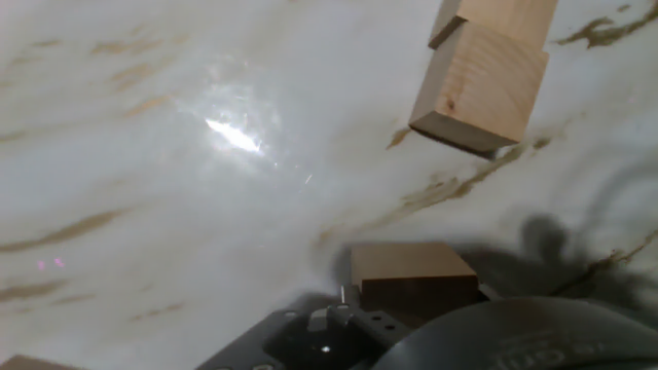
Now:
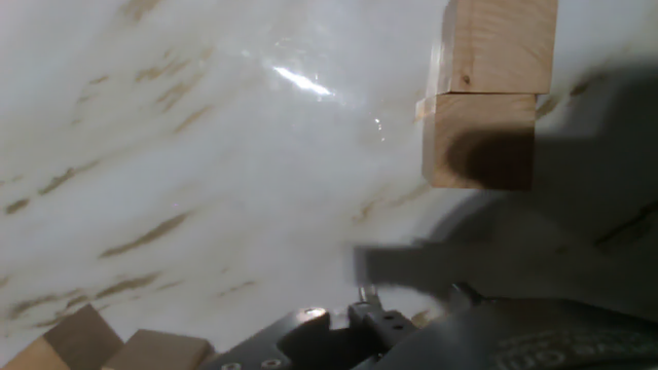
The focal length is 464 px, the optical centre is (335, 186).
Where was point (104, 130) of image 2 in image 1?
[37, 99]
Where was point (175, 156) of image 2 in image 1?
[118, 143]
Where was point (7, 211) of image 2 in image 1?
out of view
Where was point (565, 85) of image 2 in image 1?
[530, 137]
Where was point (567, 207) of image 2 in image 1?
[524, 256]
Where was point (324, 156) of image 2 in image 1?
[291, 169]
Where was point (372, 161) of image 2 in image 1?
[341, 183]
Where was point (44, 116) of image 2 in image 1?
out of view
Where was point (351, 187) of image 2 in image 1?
[315, 207]
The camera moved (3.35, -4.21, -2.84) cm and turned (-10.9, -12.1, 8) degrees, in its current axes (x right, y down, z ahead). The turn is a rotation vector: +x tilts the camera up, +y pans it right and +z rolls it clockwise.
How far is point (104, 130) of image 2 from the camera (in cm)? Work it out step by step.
Match in image 1: (37, 99)
Lens distortion: small
Without the rotation = (37, 99) rotated by (10.9, 12.1, -8) degrees = (137, 52)
Shift in y = 52 - 130 = -78 px
Pixels from centre = 52 - 186 = -134 px
Depth = (focal length * move down - pixels from centre * move ahead) / shift = (464 * (-4.21) - (-134) * (-2.84)) / (-78) = (-1953.44 - 380.56) / (-78) = -2334 / (-78) = 29.9 cm
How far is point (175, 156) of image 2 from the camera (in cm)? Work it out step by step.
Match in image 1: (118, 143)
Lens distortion: small
Without the rotation = (118, 143) rotated by (10.9, 12.1, -8) degrees = (214, 81)
Shift in y = 81 - 156 = -75 px
Pixels from centre = 81 - 186 = -105 px
Depth = (focal length * move down - pixels from centre * move ahead) / shift = (464 * (-4.21) - (-105) * (-2.84)) / (-75) = (-1953.44 - 298.2) / (-75) = -2251.64 / (-75) = 30.0 cm
